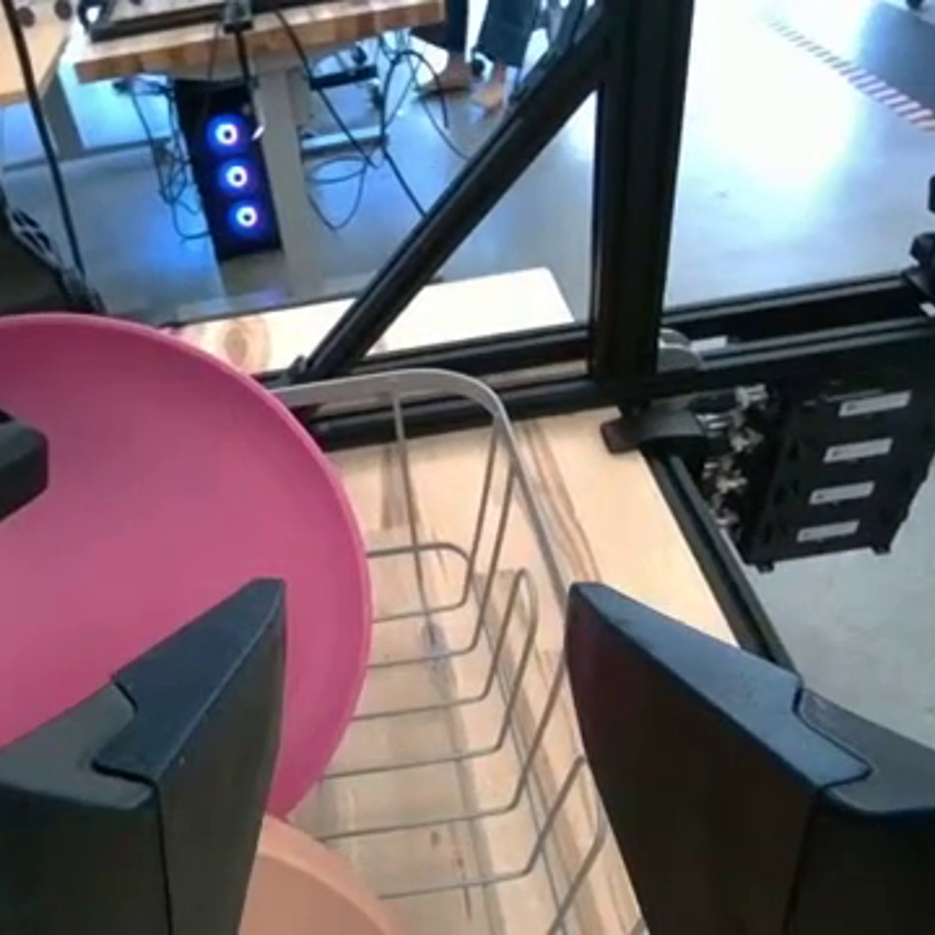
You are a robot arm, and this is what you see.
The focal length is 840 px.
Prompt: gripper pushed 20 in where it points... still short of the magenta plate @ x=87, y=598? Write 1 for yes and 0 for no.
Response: 0

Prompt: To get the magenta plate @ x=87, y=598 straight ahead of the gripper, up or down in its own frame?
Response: down

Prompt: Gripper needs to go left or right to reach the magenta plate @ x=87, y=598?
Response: left

